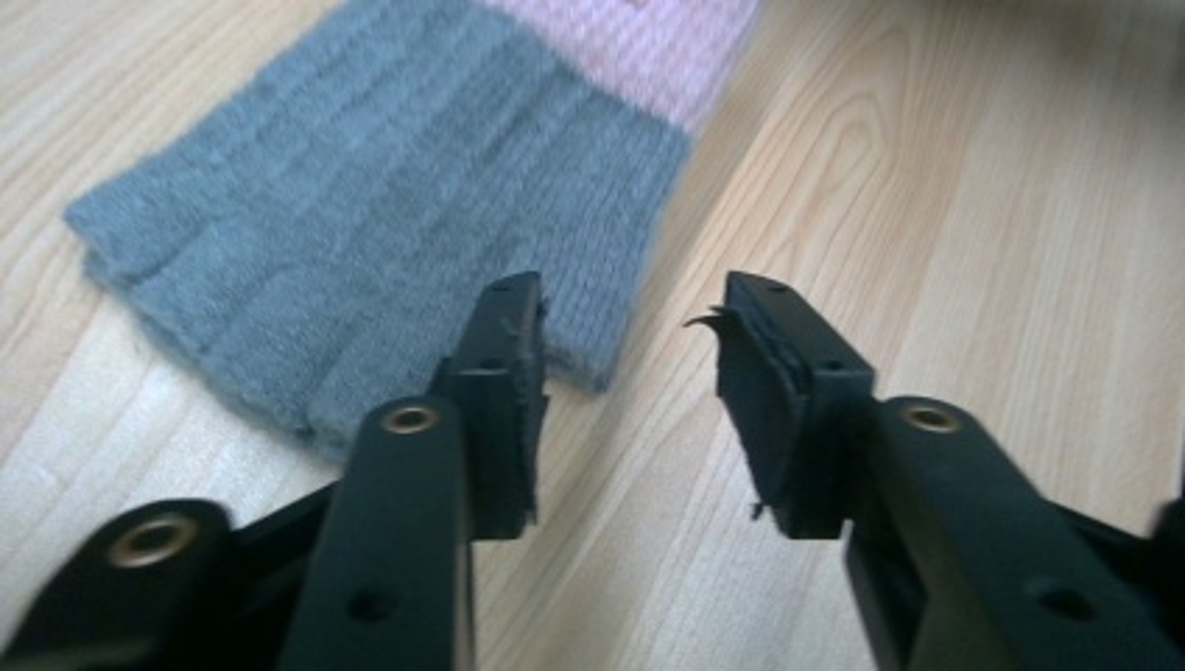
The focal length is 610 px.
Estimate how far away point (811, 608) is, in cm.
13.6
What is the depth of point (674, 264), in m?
0.16
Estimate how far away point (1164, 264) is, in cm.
18.9
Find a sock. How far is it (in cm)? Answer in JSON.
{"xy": [451, 146], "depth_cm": 13.7}
